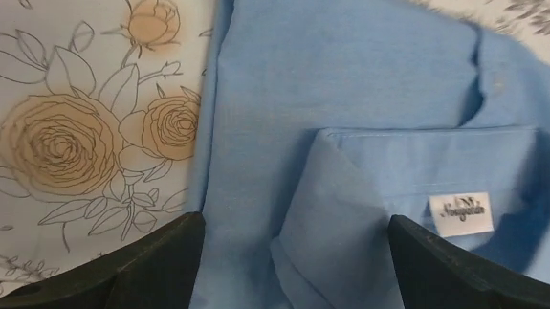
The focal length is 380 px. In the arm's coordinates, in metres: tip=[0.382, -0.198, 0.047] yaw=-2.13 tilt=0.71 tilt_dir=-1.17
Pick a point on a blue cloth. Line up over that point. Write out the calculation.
Blue cloth: at (436, 106)
Where the gripper would land: (295, 222)
Offset right in the image ≈ 0.076 m
Offset up in the image ≈ 0.041 m
Image right, in the arm's axes = (cos(yaw), sin(yaw)) = (cos(-2.13), sin(-2.13)) = (-0.531, -0.848)
Image up, in the arm's axes = (-sin(yaw), cos(yaw)) = (0.848, -0.531)
Move = offset right × image right + offset up × image up = 0.076 × (-0.531, -0.848) + 0.041 × (0.848, -0.531) = (-0.006, -0.086) m
New position = tip + move = (0.382, -0.198) + (-0.006, -0.086) = (0.376, -0.284) m
Length of the move = √((-0.006)² + (-0.086)²) = 0.086 m
Lined up to begin with (within 0.02 m)? 0.086 ≥ 0.02, so no
